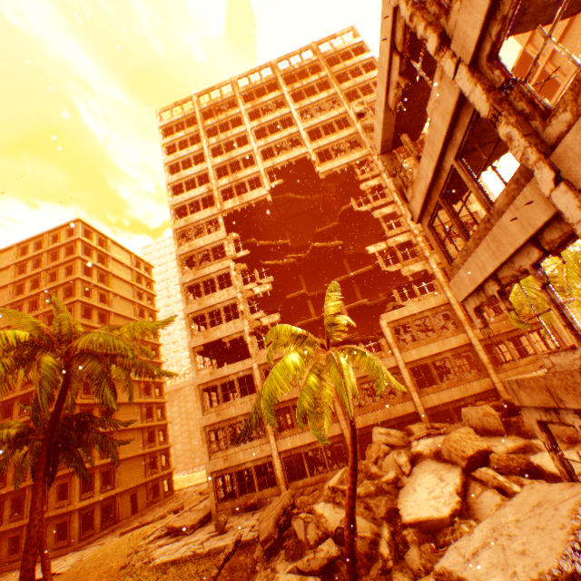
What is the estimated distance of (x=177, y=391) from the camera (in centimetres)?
6988

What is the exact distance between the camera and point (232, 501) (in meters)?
19.3

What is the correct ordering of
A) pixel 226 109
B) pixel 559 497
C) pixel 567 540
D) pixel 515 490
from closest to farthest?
1. pixel 567 540
2. pixel 559 497
3. pixel 515 490
4. pixel 226 109

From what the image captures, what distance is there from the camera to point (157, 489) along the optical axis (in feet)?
121

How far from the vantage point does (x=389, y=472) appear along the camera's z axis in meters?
13.1

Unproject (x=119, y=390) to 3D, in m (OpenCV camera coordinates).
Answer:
(-21.30, 12.49, 36.16)

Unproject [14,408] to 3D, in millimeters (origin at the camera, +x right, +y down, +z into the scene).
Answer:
(-30063, 12884, 31594)

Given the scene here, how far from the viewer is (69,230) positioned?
3941 centimetres

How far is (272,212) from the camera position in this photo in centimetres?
3519

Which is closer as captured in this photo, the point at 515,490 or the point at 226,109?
the point at 515,490

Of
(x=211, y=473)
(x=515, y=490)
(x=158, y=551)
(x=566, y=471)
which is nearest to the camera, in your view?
(x=566, y=471)

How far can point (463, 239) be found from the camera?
7.57 m

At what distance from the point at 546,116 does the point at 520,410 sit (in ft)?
47.1

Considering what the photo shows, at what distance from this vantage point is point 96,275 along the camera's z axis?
3909cm

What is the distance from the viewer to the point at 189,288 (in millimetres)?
26844

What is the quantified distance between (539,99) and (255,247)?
26.1 m

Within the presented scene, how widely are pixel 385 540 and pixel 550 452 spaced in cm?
616

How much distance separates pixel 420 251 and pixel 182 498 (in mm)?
38657

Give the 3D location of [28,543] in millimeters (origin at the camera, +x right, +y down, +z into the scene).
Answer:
(-8072, 7792, 8953)

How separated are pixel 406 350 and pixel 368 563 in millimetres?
12836

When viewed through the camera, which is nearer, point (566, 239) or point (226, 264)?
point (566, 239)

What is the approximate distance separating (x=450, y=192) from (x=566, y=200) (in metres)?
5.34

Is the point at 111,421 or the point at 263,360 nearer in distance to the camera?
the point at 111,421
